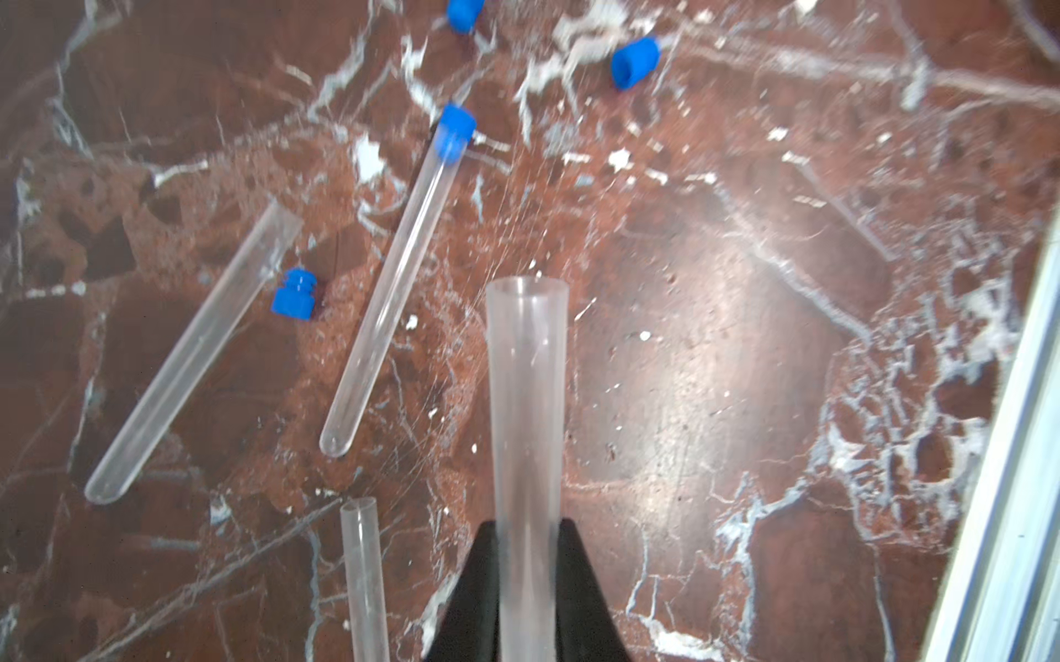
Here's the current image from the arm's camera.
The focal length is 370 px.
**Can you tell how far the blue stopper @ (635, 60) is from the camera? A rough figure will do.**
That's 17 cm.

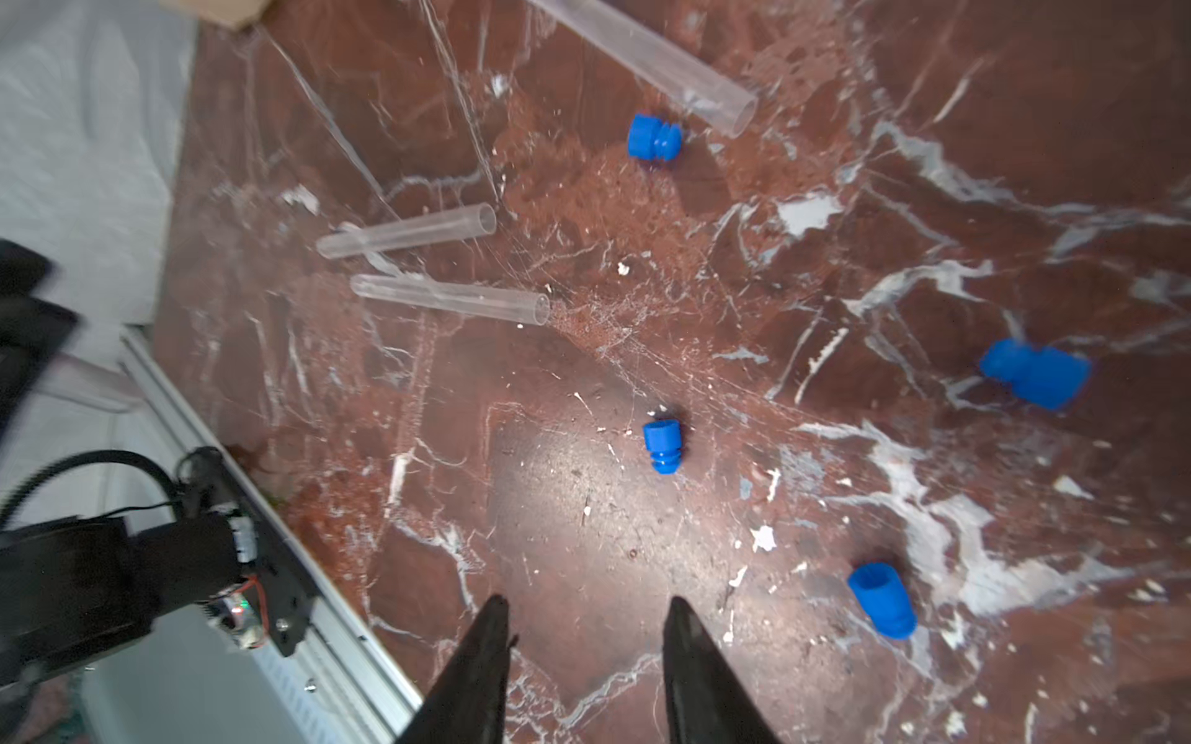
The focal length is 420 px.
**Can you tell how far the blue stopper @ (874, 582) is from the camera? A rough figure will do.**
That's 15 cm.

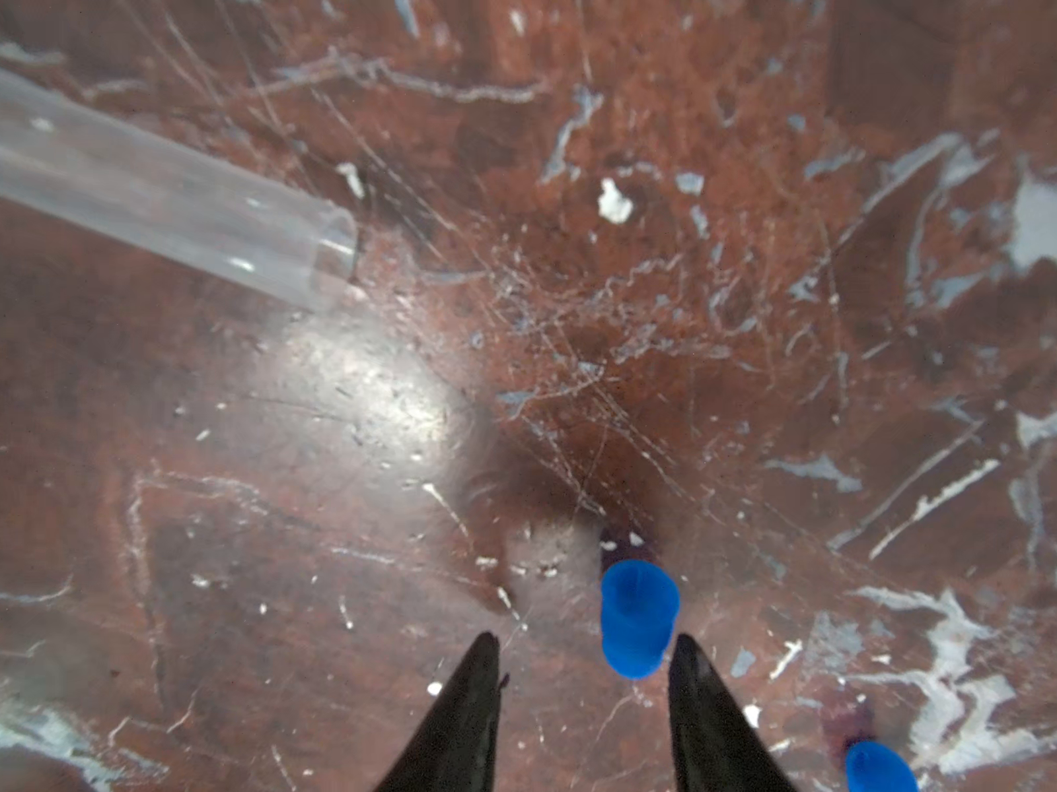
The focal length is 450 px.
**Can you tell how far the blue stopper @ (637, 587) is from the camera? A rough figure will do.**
That's 9 cm.

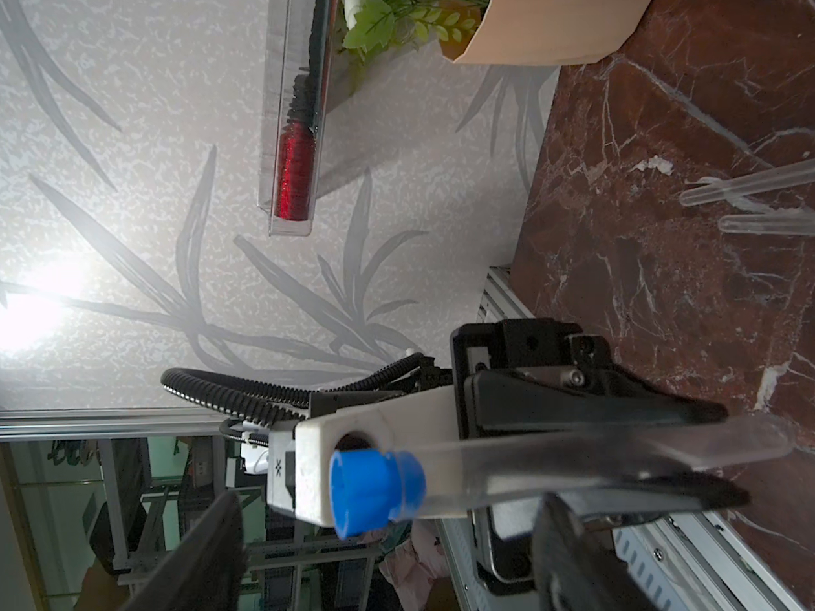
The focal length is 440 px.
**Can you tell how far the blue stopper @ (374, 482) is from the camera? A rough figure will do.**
That's 10 cm.

